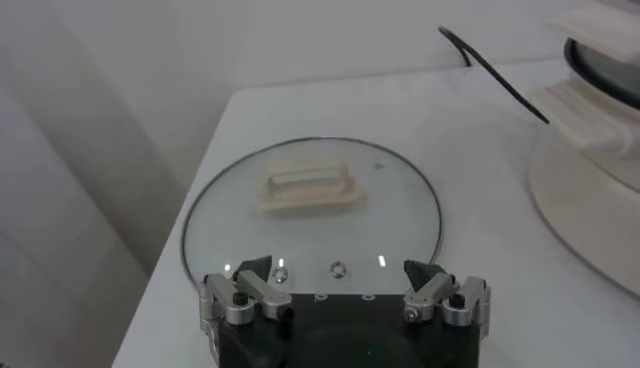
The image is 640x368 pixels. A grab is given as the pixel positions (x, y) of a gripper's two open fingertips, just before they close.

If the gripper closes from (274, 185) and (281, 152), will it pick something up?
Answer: No

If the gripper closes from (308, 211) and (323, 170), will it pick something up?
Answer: Yes

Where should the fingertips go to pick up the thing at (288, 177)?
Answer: [[327, 205], [350, 170]]

